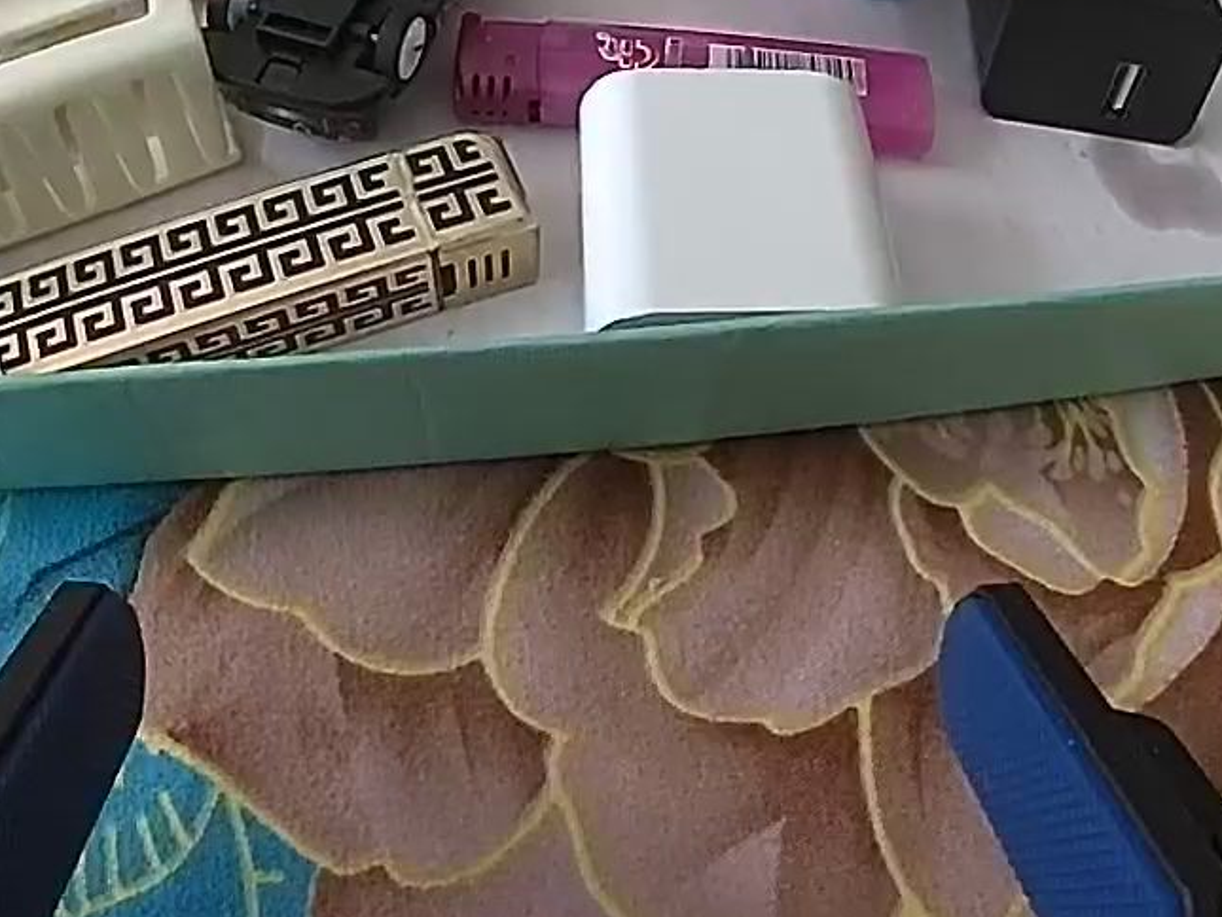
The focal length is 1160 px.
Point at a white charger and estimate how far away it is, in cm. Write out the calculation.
Pixel: (722, 186)
Edges: (582, 202), (875, 179)
Size in pixels = sqrt((875 - 582)^2 + (202 - 179)^2) = 294 px
Real size ≈ 4.0 cm
Depth = focal length * real size / size in pixels = 1160 * 4.0 / 294 = 15.8 cm
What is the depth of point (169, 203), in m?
0.185
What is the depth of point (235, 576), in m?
0.147
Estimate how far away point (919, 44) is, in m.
0.205
